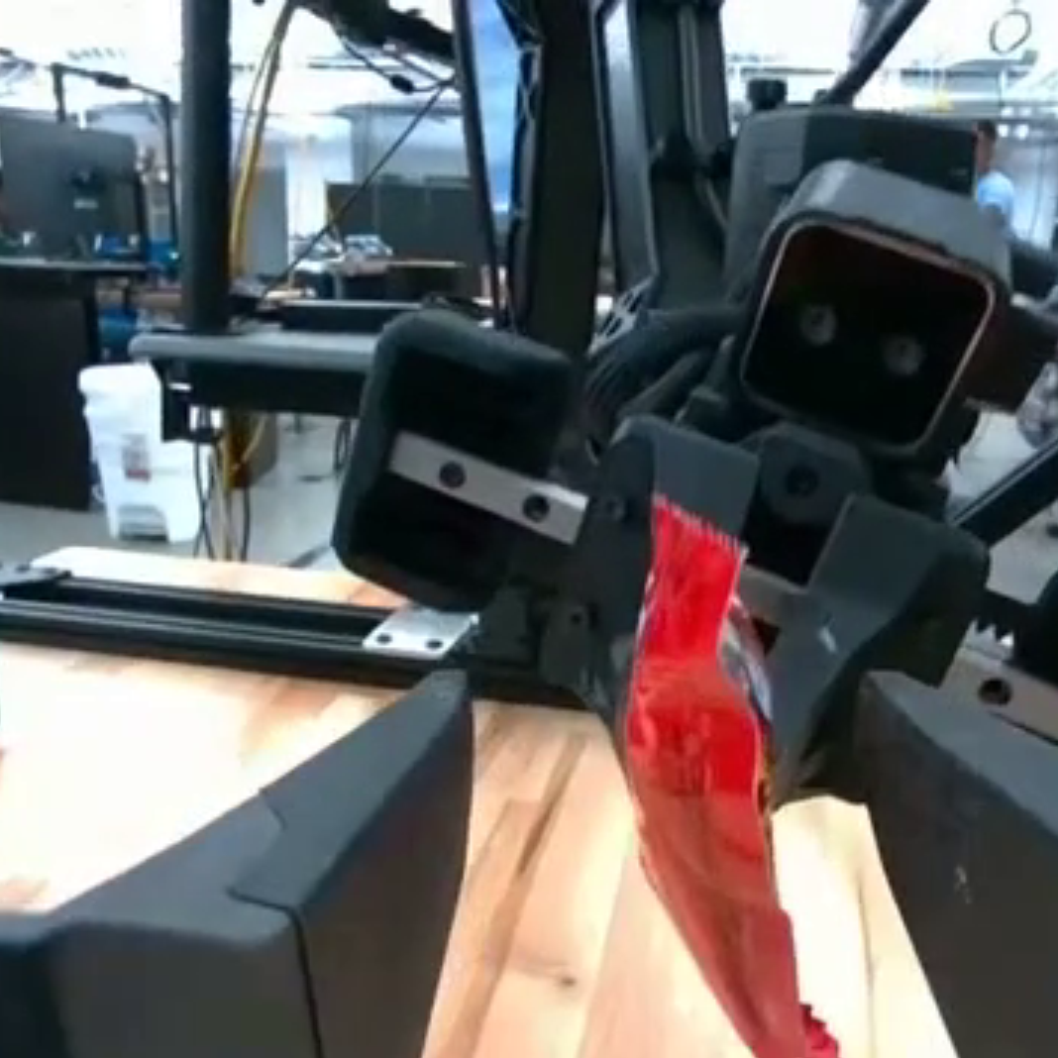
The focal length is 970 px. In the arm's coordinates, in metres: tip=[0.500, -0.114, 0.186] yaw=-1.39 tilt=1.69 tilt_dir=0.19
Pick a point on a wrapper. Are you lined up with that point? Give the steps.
Wrapper: pixel (696, 723)
Going straight down, the gripper lands at: (671, 711)
Gap right in the picture ≈ 0.002 m
Gap up in the picture ≈ -0.007 m
Picture right, in the arm's axes = (cos(yaw), sin(yaw)) = (cos(-1.39), sin(-1.39)) = (0.180, -0.984)
Picture up, in the arm's axes = (-sin(yaw), cos(yaw)) = (0.984, 0.180)
Move = gap right × picture right + gap up × picture up = 0.002 × (0.180, -0.984) + (-0.007) × (0.984, 0.180) = (-0.007, -0.003) m
Target = tip + move = (0.500, -0.114) + (-0.007, -0.003) = (0.493, -0.117) m
Length of the move = √((-0.007)² + (-0.003)²) = 0.008 m
Lined up (within 0.02 m)? 0.008 < 0.02, so yes
